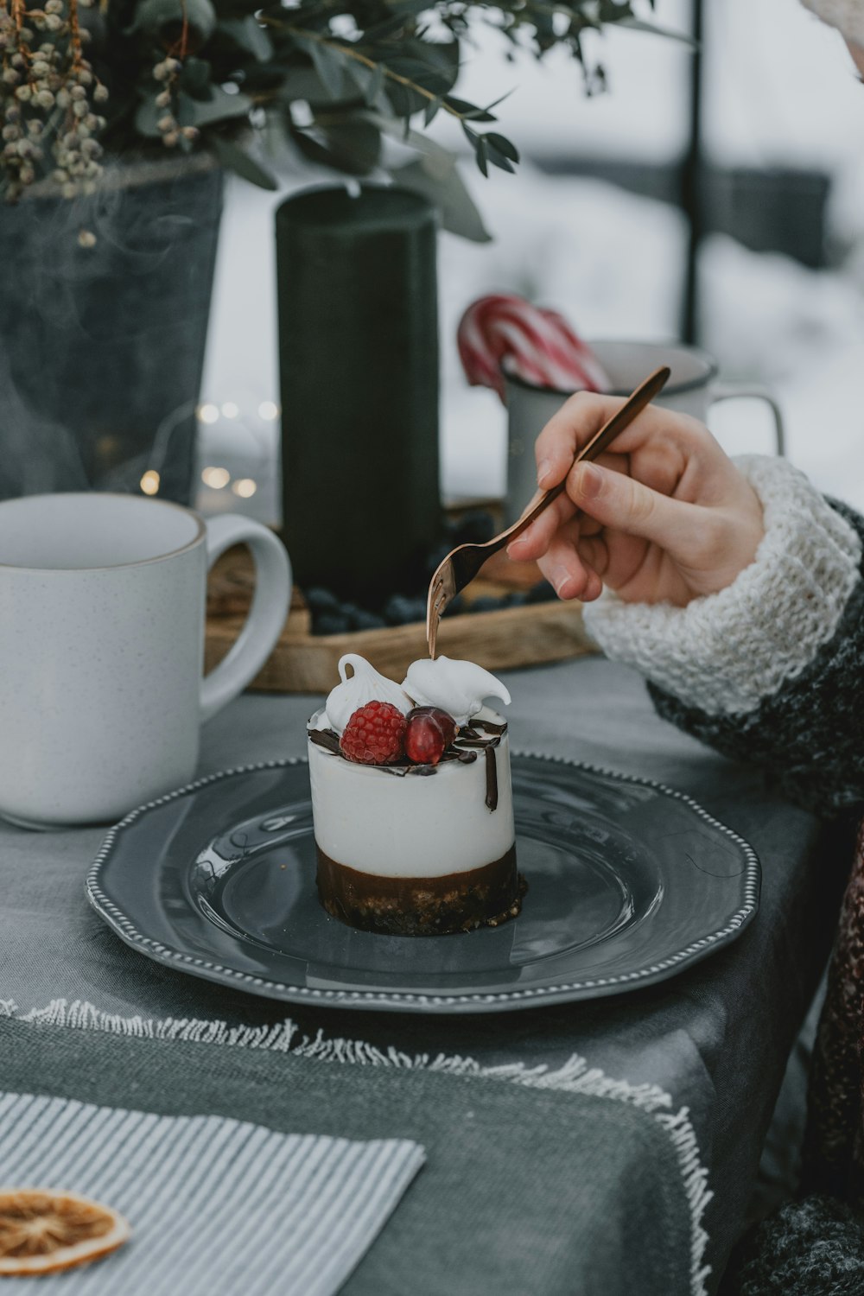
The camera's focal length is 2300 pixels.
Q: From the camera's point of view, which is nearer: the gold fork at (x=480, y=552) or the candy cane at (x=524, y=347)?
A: gold fork
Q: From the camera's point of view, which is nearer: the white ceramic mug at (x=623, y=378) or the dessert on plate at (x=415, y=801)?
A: dessert on plate
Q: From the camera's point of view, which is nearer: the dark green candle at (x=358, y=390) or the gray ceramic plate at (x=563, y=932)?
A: gray ceramic plate
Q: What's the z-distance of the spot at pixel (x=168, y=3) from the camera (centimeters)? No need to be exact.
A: 87
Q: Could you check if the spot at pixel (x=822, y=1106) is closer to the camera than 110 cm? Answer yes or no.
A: yes
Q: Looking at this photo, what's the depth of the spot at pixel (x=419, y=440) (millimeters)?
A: 974
